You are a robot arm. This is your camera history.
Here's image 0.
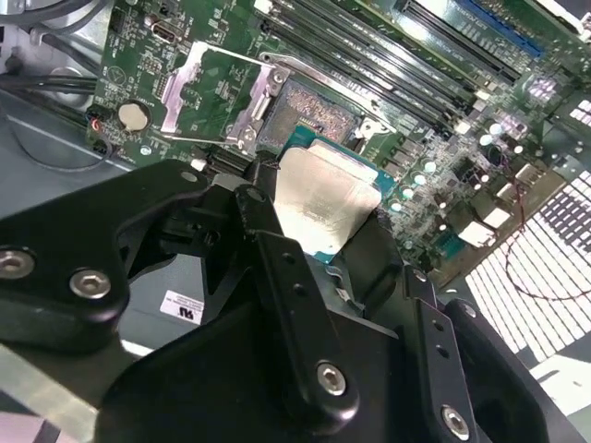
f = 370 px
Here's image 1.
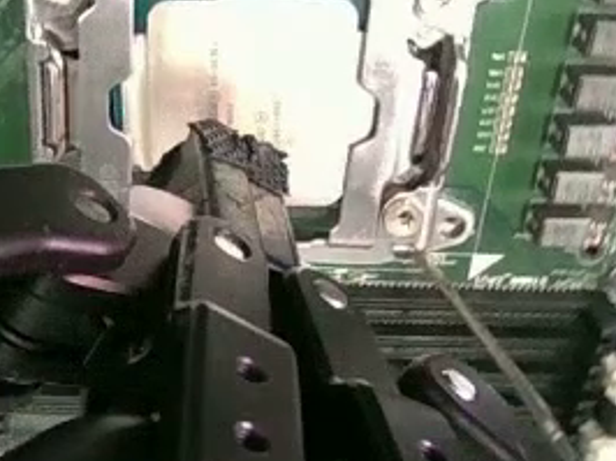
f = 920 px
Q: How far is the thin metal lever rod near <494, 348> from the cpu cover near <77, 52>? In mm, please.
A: Taking depth into account, the thin metal lever rod near <494, 348> and the cpu cover near <77, 52> are 112 mm apart.
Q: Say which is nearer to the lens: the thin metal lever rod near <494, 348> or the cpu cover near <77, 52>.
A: Of the two, the thin metal lever rod near <494, 348> and the cpu cover near <77, 52>, the one nearest the camera is the cpu cover.
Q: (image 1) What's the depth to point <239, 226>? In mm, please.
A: The camera sees point <239, 226> at a depth of 139 mm.
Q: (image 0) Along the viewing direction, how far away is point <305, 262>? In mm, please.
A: The estimated depth of point <305, 262> from the camera is 88 mm.
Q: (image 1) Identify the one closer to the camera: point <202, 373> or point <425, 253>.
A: Looking at point <202, 373> and point <425, 253>, the camera sits closer to point <202, 373>.
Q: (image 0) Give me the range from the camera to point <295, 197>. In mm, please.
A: The range from the camera to point <295, 197> is 144 mm.
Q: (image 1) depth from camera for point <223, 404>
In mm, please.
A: Looking through the camera, point <223, 404> is about 84 mm away.
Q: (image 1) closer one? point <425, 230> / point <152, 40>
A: Between point <425, 230> and point <152, 40>, the one that comes first in depth is point <152, 40>.
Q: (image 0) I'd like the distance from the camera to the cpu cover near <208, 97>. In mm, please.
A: The distance between the lens and the cpu cover near <208, 97> is 253 mm.
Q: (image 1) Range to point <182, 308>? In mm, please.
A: Point <182, 308> has a depth from the camera of 102 mm.
